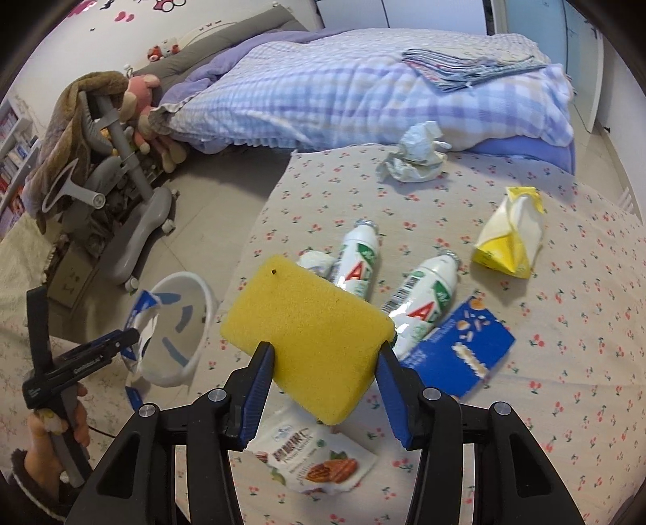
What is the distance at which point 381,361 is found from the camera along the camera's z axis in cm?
10.1

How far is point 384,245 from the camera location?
0.265 metres

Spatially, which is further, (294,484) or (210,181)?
(210,181)

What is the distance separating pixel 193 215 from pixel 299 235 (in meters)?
0.909

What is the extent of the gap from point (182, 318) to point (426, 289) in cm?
43.9

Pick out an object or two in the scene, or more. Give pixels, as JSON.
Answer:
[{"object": "white bin", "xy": [200, 323]}]

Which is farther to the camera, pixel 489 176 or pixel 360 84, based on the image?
pixel 360 84

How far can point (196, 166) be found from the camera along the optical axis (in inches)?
49.19

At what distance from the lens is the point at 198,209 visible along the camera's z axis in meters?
0.989

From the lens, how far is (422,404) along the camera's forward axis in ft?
0.229

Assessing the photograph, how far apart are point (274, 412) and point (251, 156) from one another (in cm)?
120.3

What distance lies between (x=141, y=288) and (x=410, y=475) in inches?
44.39

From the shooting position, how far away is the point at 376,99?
0.333m

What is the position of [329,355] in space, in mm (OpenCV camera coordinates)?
(2, 32, 108)

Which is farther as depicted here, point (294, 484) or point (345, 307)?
point (294, 484)

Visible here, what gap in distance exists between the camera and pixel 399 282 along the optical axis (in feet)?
0.790

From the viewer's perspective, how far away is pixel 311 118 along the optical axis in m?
0.456

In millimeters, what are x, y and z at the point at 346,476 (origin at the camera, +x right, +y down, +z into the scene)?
(17, 156, 158)
